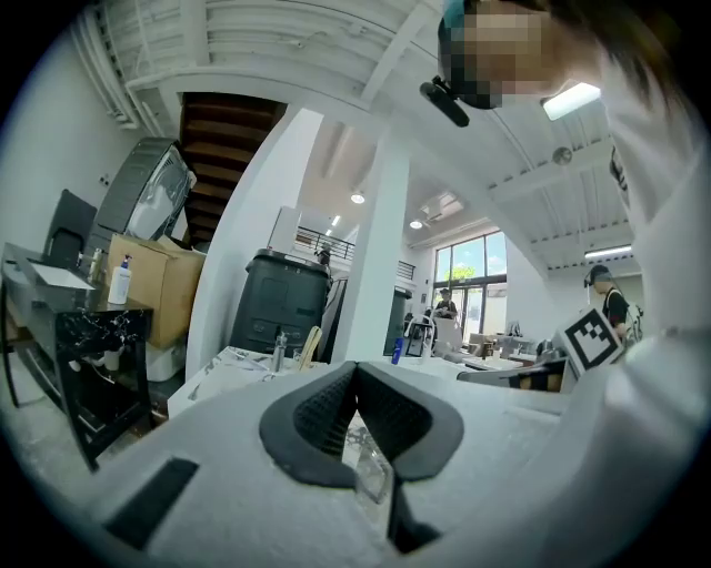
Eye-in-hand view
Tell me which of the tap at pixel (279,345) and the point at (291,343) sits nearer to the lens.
the tap at pixel (279,345)
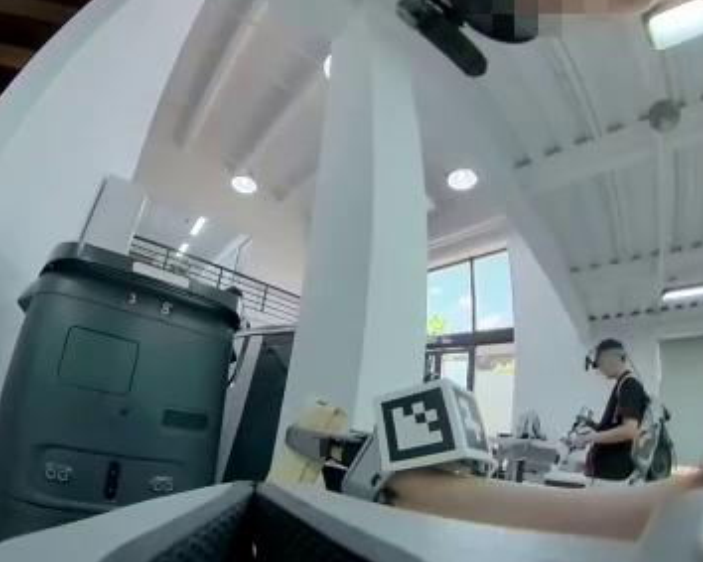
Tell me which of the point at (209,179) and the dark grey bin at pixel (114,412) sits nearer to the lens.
the dark grey bin at pixel (114,412)
